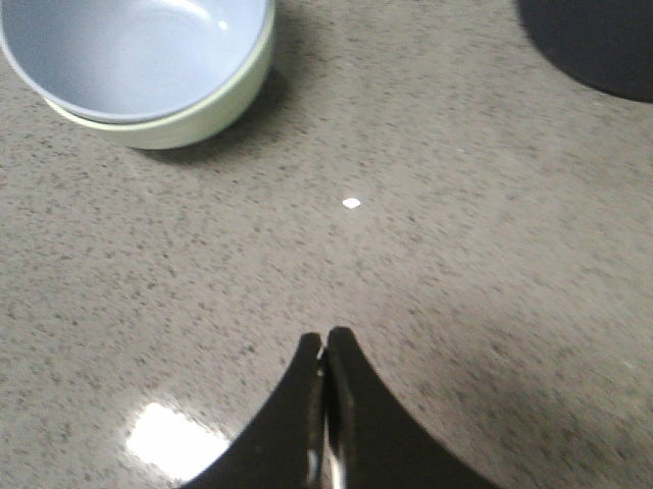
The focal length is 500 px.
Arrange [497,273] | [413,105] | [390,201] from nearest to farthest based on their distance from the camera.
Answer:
1. [497,273]
2. [390,201]
3. [413,105]

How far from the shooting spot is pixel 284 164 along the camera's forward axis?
292 mm

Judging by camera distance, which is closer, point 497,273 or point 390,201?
point 497,273

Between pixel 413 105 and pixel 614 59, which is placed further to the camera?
pixel 413 105

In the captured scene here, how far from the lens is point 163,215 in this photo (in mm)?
290

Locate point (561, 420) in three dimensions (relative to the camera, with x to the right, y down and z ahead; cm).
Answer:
(10.4, 8.2, 22.2)

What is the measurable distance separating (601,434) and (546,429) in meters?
0.022

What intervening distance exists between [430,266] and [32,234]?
229 millimetres

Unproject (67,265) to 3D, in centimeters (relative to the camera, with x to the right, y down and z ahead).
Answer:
(-14.4, 1.8, 28.6)

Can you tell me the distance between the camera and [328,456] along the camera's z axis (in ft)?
0.307

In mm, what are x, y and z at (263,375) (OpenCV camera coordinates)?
(-29, 70, 247)

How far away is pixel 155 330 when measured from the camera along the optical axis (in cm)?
26.4

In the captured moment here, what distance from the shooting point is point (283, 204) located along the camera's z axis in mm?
282

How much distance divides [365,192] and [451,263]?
61 millimetres

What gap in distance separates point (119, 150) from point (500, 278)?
0.768ft

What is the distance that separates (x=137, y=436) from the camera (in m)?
0.244

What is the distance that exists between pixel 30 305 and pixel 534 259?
26.9 centimetres

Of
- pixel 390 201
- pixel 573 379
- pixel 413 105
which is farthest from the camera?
pixel 413 105

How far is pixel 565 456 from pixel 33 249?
295mm

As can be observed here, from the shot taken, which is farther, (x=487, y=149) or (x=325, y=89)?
(x=325, y=89)

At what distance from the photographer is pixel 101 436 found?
0.809 feet

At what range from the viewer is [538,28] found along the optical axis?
0.287 metres

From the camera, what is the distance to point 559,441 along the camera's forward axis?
0.219m
